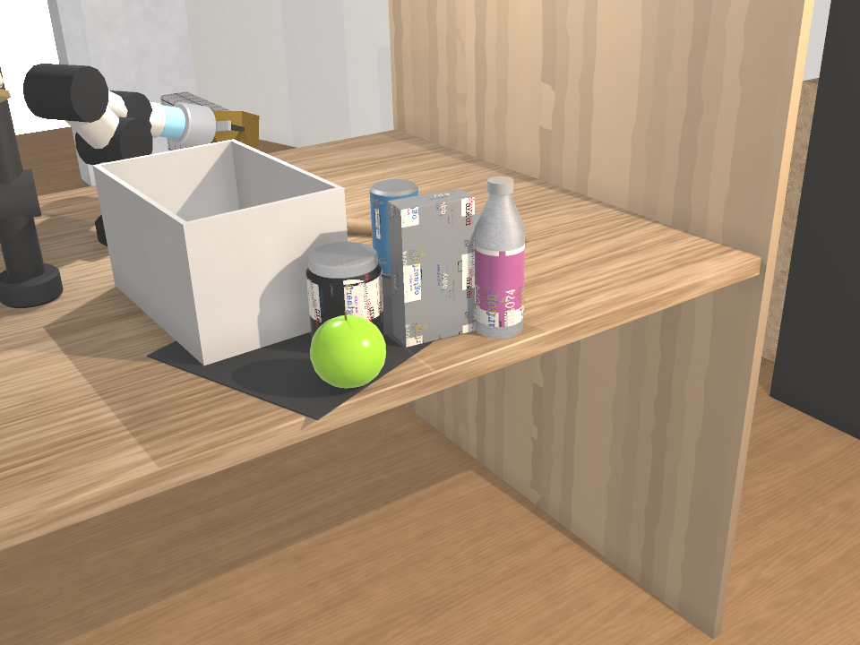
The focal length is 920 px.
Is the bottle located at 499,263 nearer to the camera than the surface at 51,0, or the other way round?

The bottle located at 499,263.

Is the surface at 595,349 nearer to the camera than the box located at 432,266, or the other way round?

The box located at 432,266.

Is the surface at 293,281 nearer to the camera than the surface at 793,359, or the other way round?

The surface at 293,281.

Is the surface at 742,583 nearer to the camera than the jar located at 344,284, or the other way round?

The jar located at 344,284.

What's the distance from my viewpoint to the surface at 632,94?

Approx. 1.43 metres.

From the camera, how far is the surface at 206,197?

Approx. 1.30 metres.

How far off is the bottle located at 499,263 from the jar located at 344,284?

Approx. 0.18 metres.

